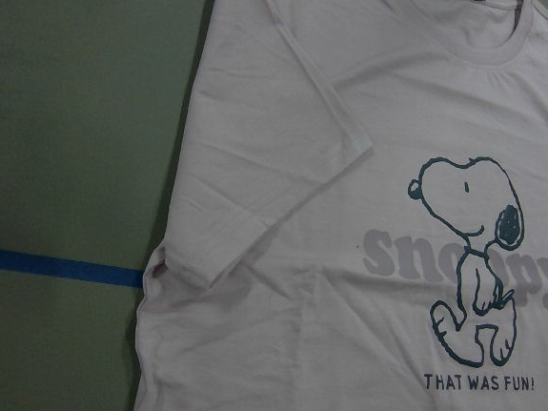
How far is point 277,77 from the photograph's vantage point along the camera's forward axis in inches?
12.56

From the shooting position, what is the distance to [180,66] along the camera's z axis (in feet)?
0.961

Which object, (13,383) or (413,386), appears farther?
(413,386)

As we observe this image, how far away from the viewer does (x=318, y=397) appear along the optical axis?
10.99 inches

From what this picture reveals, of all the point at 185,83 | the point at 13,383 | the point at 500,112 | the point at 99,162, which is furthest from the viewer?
the point at 500,112

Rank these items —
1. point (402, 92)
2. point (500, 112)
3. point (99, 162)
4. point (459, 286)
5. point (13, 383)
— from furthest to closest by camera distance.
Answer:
point (500, 112)
point (402, 92)
point (459, 286)
point (99, 162)
point (13, 383)

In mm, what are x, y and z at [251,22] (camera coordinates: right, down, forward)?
(-16, -131, 321)

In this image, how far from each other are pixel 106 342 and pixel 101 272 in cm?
3.9

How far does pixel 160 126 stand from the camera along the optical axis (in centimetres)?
27.9

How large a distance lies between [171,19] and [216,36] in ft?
0.104

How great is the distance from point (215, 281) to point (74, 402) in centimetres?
9.6

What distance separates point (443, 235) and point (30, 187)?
28.8cm

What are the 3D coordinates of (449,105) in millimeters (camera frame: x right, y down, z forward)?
(150, -86, 382)

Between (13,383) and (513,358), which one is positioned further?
(513,358)

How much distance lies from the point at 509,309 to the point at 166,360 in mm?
274

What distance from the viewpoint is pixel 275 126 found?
0.310m

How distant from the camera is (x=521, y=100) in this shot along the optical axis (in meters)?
0.420

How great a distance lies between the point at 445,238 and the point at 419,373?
0.104 m

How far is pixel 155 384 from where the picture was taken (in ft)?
0.799

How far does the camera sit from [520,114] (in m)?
0.415

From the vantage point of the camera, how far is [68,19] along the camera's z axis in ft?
0.886

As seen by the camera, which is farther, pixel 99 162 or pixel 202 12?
pixel 202 12

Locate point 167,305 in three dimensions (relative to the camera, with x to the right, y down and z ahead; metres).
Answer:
(-0.062, 0.058, 0.255)
